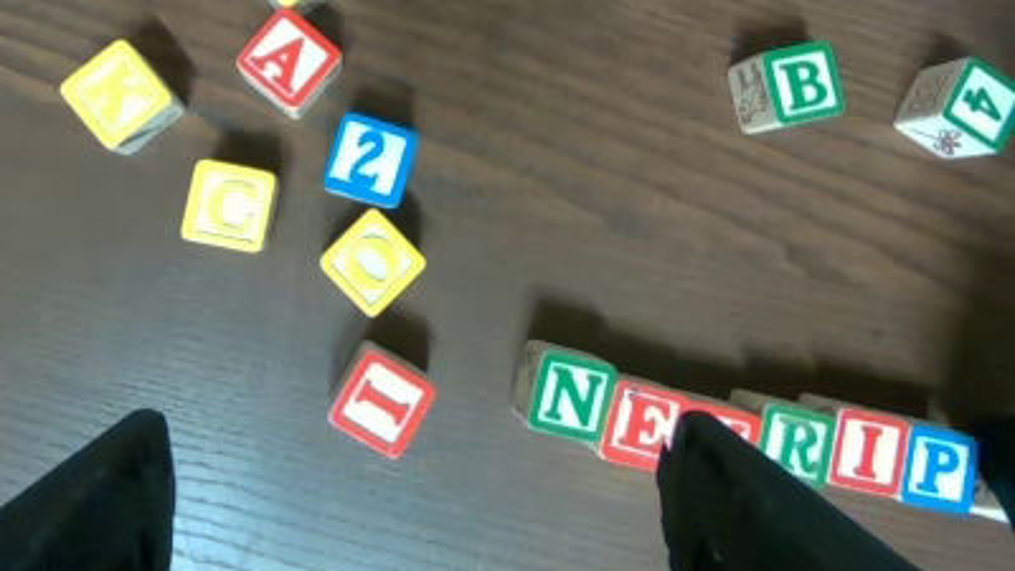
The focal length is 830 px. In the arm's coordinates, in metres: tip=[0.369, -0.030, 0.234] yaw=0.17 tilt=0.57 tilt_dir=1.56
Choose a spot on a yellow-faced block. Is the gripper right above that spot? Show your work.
Yellow-faced block: at (374, 265)
Going straight down, the gripper lands at: (339, 312)
Offset right in the picture ≈ 0.013 m
Offset up in the picture ≈ 0.020 m
Picture right, in the arm's axes = (cos(yaw), sin(yaw)) = (cos(0.17), sin(0.17)) = (0.986, 0.169)
Picture up, in the arm's axes = (-sin(yaw), cos(yaw)) = (-0.169, 0.986)
Move = offset right * picture right + offset up * picture up = 0.013 * (0.986, 0.169) + 0.020 * (-0.169, 0.986) = (0.009, 0.022) m
Target = tip + move = (0.369, -0.030) + (0.009, 0.022) = (0.378, -0.008) m
Distance to move = sqrt(0.009^2 + 0.022^2) = 0.024 m
Lined up (within 0.02 m)? 0.024 >= 0.02, so no
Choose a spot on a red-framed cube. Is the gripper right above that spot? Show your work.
Red-framed cube: at (290, 62)
Going straight down, the gripper lands at: (339, 312)
Offset right in the picture ≈ -0.020 m
Offset up in the picture ≈ 0.095 m
Picture right, in the arm's axes = (cos(yaw), sin(yaw)) = (cos(0.17), sin(0.17)) = (0.986, 0.169)
Picture up, in the arm's axes = (-sin(yaw), cos(yaw)) = (-0.169, 0.986)
Move = offset right * picture right + offset up * picture up = -0.020 * (0.986, 0.169) + 0.095 * (-0.169, 0.986) = (-0.036, 0.090) m
Target = tip + move = (0.369, -0.030) + (-0.036, 0.090) = (0.333, 0.060) m
Distance to move = sqrt((-0.036)^2 + 0.090^2) = 0.097 m
Lined up (within 0.02 m)? 0.097 >= 0.02, so no
